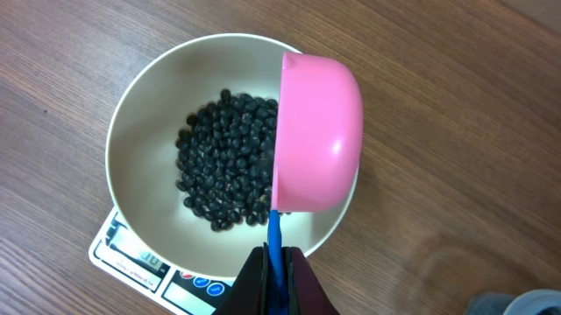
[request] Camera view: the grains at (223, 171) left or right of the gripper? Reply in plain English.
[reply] To grasp the grains at (223, 171), the jaws have to slide left.
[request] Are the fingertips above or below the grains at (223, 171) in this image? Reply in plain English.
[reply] In the image, the fingertips are below the grains at (223, 171).
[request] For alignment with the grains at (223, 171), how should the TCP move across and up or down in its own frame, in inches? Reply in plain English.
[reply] To line the gripper up with the grains at (223, 171) in its own frame, it should move 1.8 inches left and 1.6 inches down.
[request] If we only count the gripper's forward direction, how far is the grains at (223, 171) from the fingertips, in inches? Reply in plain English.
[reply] In the gripper's forward direction, the gap from the tips to the grains at (223, 171) measures 5.7 inches.
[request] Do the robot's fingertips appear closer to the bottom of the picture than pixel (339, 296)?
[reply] No.
